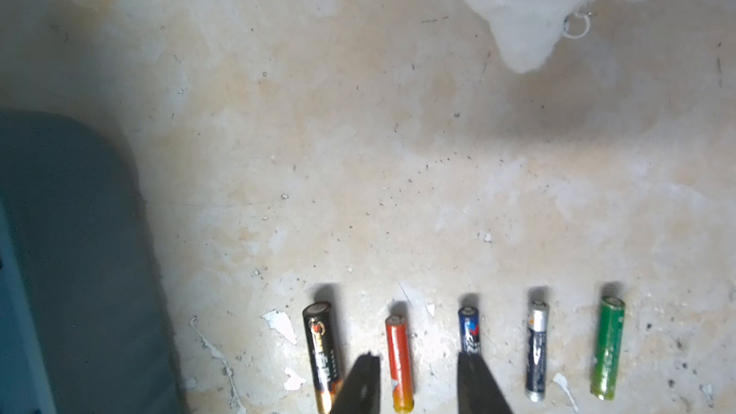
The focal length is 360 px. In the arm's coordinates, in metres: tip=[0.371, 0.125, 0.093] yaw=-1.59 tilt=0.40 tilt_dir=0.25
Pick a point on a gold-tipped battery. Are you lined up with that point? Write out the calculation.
Gold-tipped battery: at (321, 340)
Where the gripper would land: (430, 269)
Gap right in the image ≈ -0.049 m
Gap up in the image ≈ -0.031 m
Image right, in the arm's axes = (cos(yaw), sin(yaw)) = (cos(-1.59), sin(-1.59)) = (-0.019, -1.000)
Image up, in the arm's axes = (-sin(yaw), cos(yaw)) = (1.000, -0.019)
Move = gap right × image right + gap up × image up = -0.049 × (-0.019, -1.000) + (-0.031) × (1.000, -0.019) = (-0.030, 0.050) m
Goal = tip + move = (0.371, 0.125) + (-0.030, 0.050) = (0.341, 0.175) m
Length of the move = √((-0.030)² + 0.050²) = 0.058 m
Lined up (within 0.02 m)? 0.058 ≥ 0.02, so no
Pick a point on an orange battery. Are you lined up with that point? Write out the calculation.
Orange battery: at (397, 329)
Where the gripper would land: (430, 269)
Gap right in the image ≈ -0.015 m
Gap up in the image ≈ -0.025 m
Image right, in the arm's axes = (cos(yaw), sin(yaw)) = (cos(-1.59), sin(-1.59)) = (-0.019, -1.000)
Image up, in the arm's axes = (-sin(yaw), cos(yaw)) = (1.000, -0.019)
Move = gap right × image right + gap up × image up = -0.015 × (-0.019, -1.000) + (-0.025) × (1.000, -0.019) = (-0.025, 0.015) m
Goal = tip + move = (0.371, 0.125) + (-0.025, 0.015) = (0.346, 0.140) m
Length of the move = √((-0.025)² + 0.015²) = 0.029 m
Lined up (within 0.02 m)? 0.029 ≥ 0.02, so no
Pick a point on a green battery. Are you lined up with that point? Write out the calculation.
Green battery: at (612, 306)
Where the gripper would land: (430, 269)
Gap right in the image ≈ 0.081 m
Gap up in the image ≈ -0.010 m
Image right, in the arm's axes = (cos(yaw), sin(yaw)) = (cos(-1.59), sin(-1.59)) = (-0.019, -1.000)
Image up, in the arm's axes = (-sin(yaw), cos(yaw)) = (1.000, -0.019)
Move = gap right × image right + gap up × image up = 0.081 × (-0.019, -1.000) + (-0.010) × (1.000, -0.019) = (-0.012, -0.081) m
Goal = tip + move = (0.371, 0.125) + (-0.012, -0.081) = (0.359, 0.044) m
Length of the move = √((-0.012)² + (-0.081)²) = 0.082 m
Lined up (within 0.02 m)? 0.082 ≥ 0.02, so no
